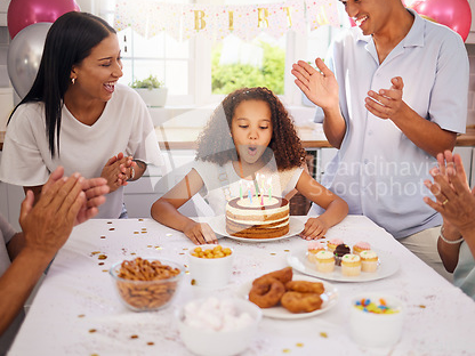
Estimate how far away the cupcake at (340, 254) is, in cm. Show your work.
Opposite edges: (349, 246), (335, 264)
True size ≈ 6.0 cm
Size in the image = √((349 - 335)² + (264 - 246)²) = 23 px
Focal length ≈ 550 px
Distance = focal length · true size / size in the image = 550 · 6.0 / 23 = 143.5 cm
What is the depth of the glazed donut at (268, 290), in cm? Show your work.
Opposite edges: (248, 291), (284, 291)
True size ≈ 7.8 cm
Size in the image = 284 - 248 = 36 px
Distance = focal length · true size / size in the image = 550 · 7.8 / 36 = 119.2 cm
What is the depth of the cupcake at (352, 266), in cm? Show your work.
Opposite edges: (351, 253), (351, 276)
True size ≈ 5.8 cm
Size in the image = 276 - 253 = 23 px
Distance = focal length · true size / size in the image = 550 · 5.8 / 23 = 138.7 cm
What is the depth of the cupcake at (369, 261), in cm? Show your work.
Opposite edges: (369, 250), (369, 272)
True size ≈ 5.8 cm
Size in the image = 272 - 250 = 22 px
Distance = focal length · true size / size in the image = 550 · 5.8 / 22 = 145.0 cm
